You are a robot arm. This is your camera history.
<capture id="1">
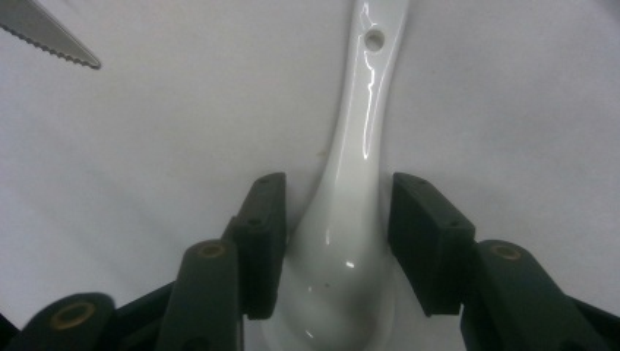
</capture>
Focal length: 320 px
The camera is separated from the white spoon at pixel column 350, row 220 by 9.0 cm.
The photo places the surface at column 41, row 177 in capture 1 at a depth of 11.3 cm.
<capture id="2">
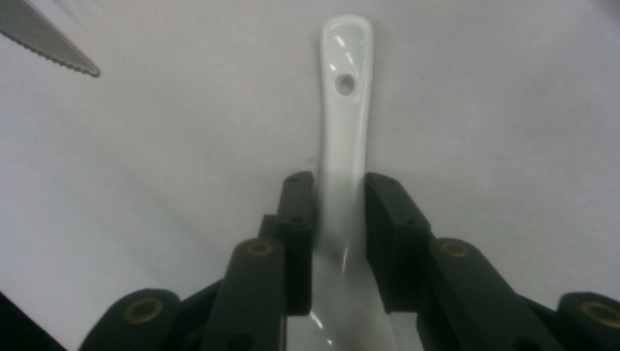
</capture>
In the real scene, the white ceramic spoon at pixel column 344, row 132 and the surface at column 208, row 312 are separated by 6.9 cm, point to point.
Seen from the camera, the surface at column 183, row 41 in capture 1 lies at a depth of 10.9 cm.
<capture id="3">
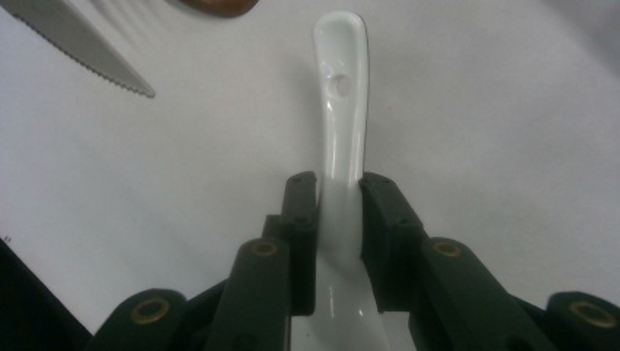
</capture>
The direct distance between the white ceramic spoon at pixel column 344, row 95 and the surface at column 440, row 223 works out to 6.3 cm.
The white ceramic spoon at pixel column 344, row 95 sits 9.7 cm from the camera.
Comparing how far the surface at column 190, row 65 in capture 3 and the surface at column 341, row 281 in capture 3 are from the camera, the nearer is the surface at column 341, row 281 in capture 3.
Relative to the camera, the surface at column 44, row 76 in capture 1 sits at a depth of 11.1 cm.
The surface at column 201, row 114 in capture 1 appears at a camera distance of 11.0 cm.
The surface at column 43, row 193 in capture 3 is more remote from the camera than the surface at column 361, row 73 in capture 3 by 4.1 cm.
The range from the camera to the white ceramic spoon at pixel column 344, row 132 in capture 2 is 10.8 cm.
